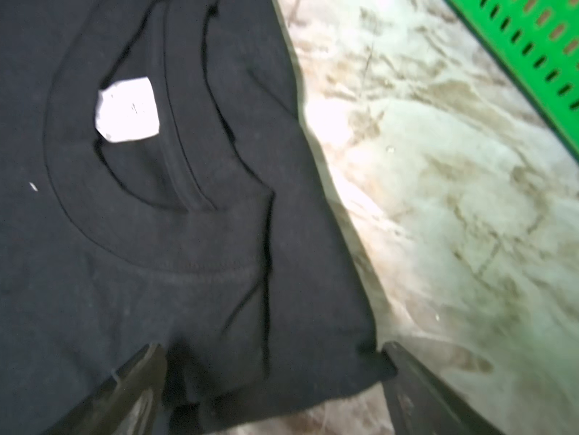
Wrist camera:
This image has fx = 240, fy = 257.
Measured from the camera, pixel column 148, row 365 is 8.0 cm away.
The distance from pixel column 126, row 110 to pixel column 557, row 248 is 21.4 cm.
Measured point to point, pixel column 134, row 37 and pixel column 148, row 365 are 15.0 cm apart.
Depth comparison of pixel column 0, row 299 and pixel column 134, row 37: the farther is pixel column 134, row 37.
